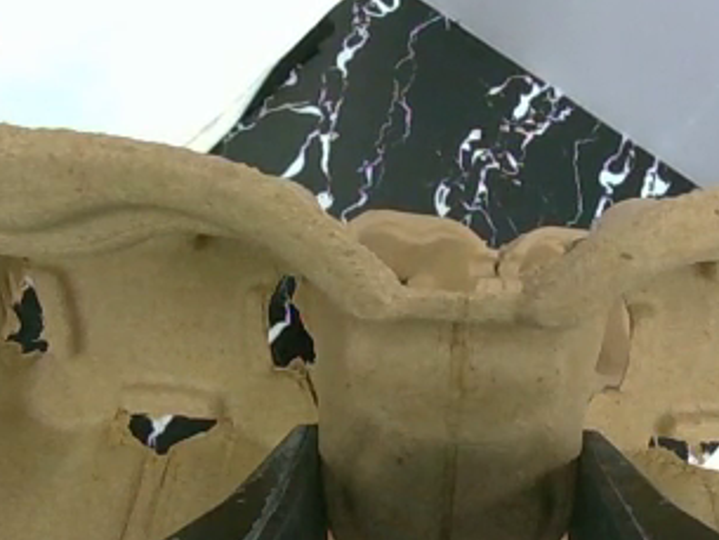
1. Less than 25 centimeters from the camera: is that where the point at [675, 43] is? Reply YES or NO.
NO
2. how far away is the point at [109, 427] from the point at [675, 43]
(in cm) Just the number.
54.2
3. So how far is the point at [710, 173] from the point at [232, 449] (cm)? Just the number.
62.9
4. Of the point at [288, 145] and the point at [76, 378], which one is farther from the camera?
point at [288, 145]
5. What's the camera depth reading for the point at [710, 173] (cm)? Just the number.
71.6
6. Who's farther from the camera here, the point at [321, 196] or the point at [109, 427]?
point at [321, 196]
